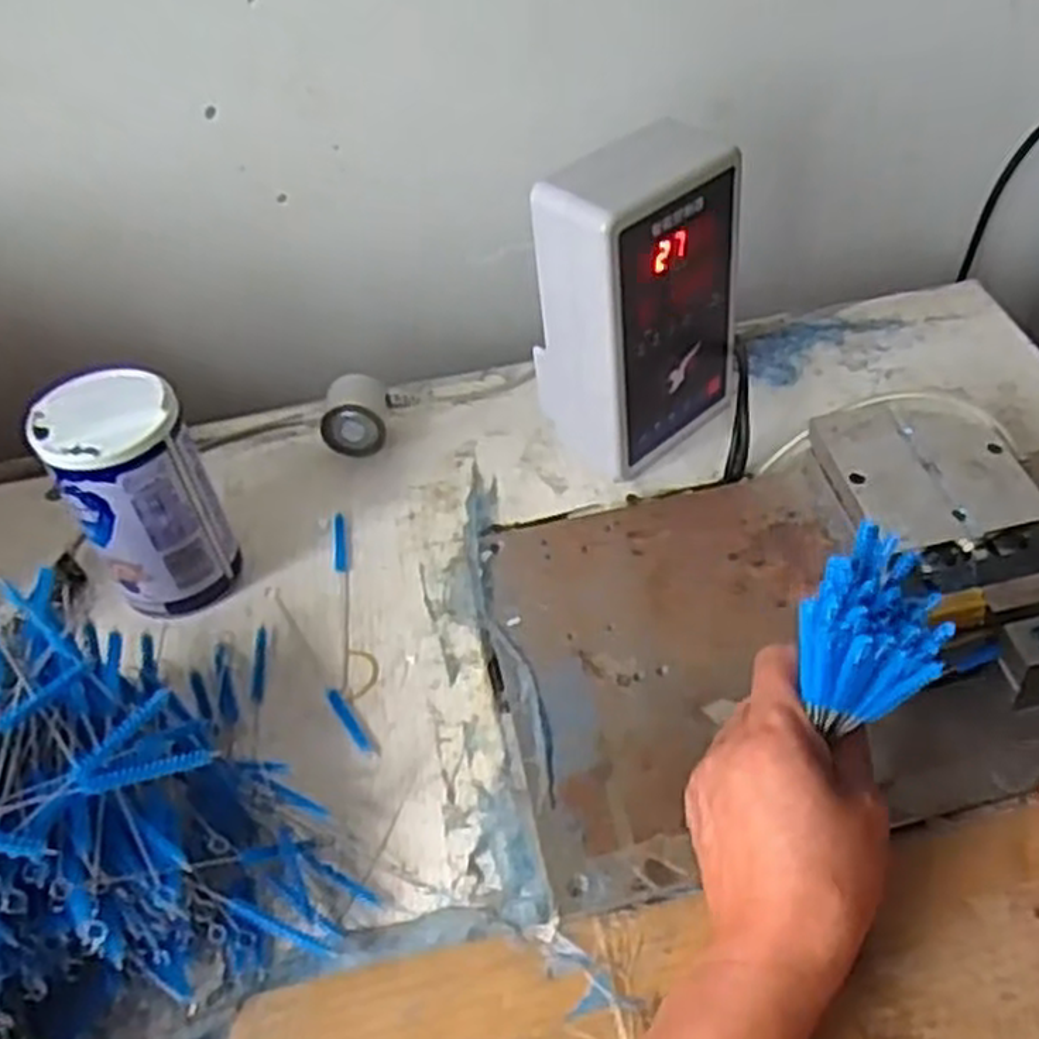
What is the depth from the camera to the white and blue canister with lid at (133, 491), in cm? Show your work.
Opposite edges: (78, 375), (207, 605)
True span across the line of sight ≈ 13.6 cm
Apparent span = √((207 − 78)² + (605 − 375)²) = 264 px
Focal length ≈ 1030 px
Distance = focal length × true span ÷ apparent span = 1030 × 13.6 ÷ 264 = 53.1 cm
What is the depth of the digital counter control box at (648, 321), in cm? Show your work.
Opposite edges: (633, 131), (630, 476)
True span across the line of sight ≈ 19.8 cm
Apparent span = √((633 − 630)² + (476 − 131)²) = 345 px
Distance = focal length × true span ÷ apparent span = 1030 × 19.8 ÷ 345 = 59.1 cm
